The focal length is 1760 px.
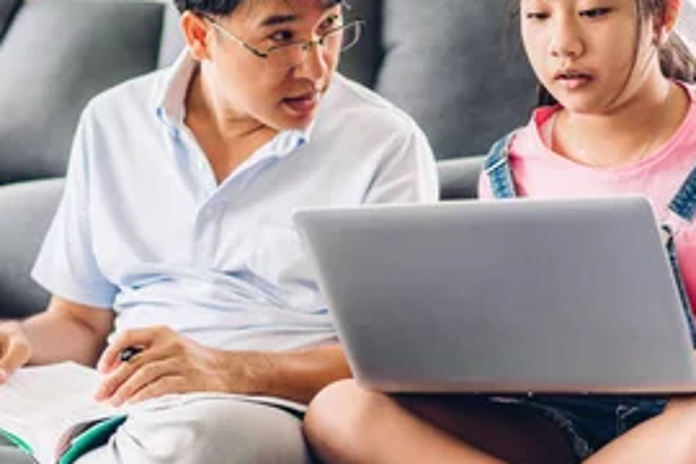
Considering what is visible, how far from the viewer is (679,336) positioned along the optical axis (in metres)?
1.50

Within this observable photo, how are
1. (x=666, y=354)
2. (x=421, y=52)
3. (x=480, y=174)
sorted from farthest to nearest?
(x=421, y=52) → (x=480, y=174) → (x=666, y=354)

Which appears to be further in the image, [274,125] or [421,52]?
[421,52]

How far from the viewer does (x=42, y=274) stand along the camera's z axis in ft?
6.83

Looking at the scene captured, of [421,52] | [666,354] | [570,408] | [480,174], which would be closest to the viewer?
[666,354]

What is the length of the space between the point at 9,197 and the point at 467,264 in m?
1.20

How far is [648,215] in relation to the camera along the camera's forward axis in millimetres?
1423

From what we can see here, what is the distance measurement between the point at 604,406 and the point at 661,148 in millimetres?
293

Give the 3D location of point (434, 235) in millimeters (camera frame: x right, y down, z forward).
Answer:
(74, 3, 1518)

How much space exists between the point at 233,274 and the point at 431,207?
47 cm

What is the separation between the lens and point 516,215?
147 cm

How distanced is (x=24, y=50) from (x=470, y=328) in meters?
1.78

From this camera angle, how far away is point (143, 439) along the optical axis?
1657 mm

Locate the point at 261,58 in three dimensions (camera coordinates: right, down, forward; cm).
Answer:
(-9, -19, 187)

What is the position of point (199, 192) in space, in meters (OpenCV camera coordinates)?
(-0.17, -0.04, 1.96)

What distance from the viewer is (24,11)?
10.8ft

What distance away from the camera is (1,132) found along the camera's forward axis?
3.05 m

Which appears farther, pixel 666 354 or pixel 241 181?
pixel 241 181

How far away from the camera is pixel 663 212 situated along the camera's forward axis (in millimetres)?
1821

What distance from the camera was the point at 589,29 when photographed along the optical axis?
1.82 m

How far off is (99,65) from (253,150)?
1.21m

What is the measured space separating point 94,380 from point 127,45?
1.33 metres
